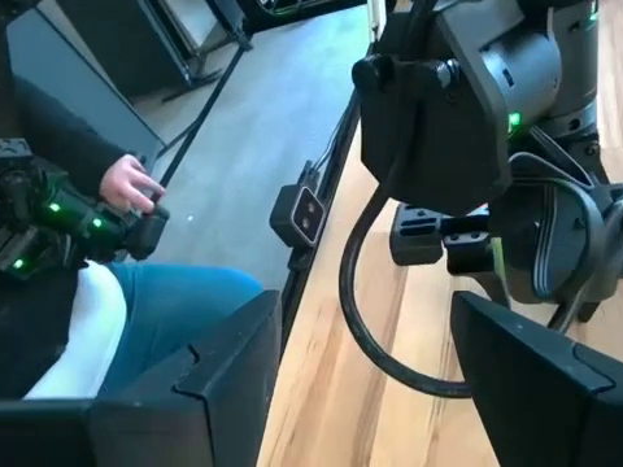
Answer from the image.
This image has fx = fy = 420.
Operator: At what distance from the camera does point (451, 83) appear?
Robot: About 0.14m.
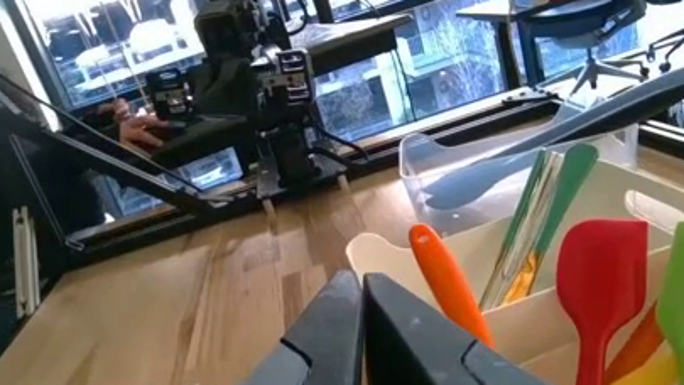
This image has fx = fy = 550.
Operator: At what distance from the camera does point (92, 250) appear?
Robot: About 0.75m.
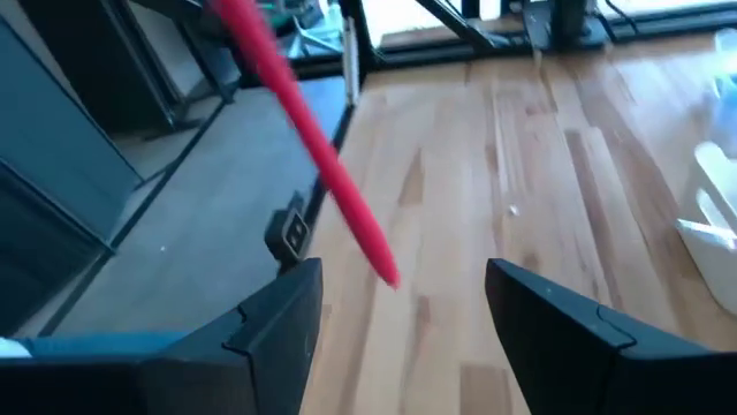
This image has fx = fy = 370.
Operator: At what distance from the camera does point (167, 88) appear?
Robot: About 2.56m.
